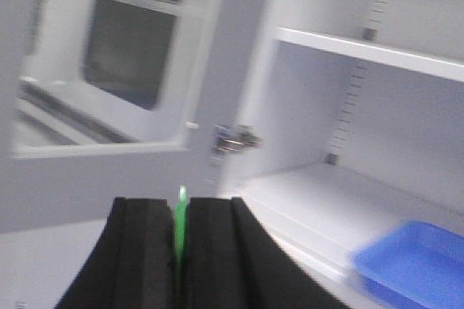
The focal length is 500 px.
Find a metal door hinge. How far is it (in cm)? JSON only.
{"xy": [233, 139], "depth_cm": 73.4}
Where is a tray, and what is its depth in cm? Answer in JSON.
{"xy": [438, 277], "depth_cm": 64.8}
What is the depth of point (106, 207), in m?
0.61
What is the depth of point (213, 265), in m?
0.09
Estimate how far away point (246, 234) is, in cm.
9.7
